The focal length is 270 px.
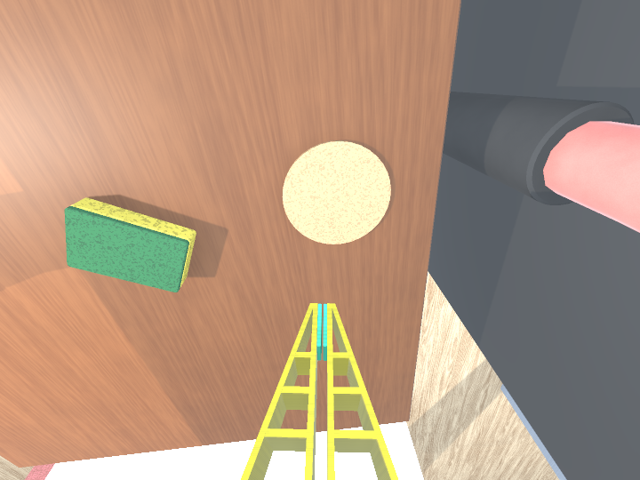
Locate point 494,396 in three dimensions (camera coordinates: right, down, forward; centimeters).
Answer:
(117.7, 105.7, 181.6)

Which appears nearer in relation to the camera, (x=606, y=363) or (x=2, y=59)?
(x=2, y=59)

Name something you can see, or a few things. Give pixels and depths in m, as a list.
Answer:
- sponge (127,244): 0.246 m
- coaster (336,192): 0.256 m

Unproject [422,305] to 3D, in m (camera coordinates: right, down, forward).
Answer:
(0.131, 0.083, 0.344)

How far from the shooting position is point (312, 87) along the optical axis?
21.4 cm

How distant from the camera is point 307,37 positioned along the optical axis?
198 millimetres

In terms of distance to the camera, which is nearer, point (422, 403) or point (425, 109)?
point (425, 109)

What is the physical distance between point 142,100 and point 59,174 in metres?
0.107

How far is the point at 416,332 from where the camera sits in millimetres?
369

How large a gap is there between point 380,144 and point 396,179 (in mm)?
38

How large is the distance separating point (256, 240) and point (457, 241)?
1.793 feet

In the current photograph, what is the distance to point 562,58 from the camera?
13.33 inches

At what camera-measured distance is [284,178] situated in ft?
0.821

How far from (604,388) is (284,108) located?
1.625ft

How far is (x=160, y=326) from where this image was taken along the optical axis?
33.6cm

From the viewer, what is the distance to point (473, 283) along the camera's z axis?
1.988 feet

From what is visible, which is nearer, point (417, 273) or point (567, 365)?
point (417, 273)

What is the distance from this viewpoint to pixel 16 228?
0.851 feet
